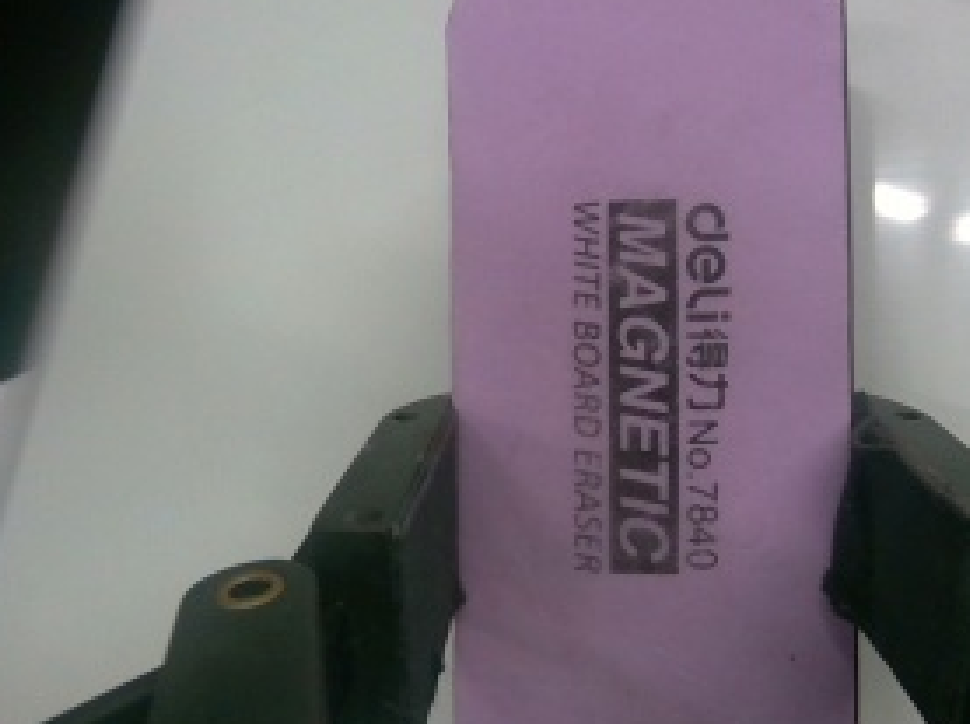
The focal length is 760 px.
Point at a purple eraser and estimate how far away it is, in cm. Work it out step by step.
Pixel: (656, 683)
Edges: (460, 409), (849, 405)
Span in the image = sqrt((849 - 460)^2 + (409 - 405)^2) = 389 px
Real span: about 4.7 cm
Distance = focal length * real span / span in the image = 760 * 4.7 / 389 = 9.2 cm
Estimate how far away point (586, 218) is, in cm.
9.1
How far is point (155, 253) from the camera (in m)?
0.189
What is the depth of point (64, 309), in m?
0.199
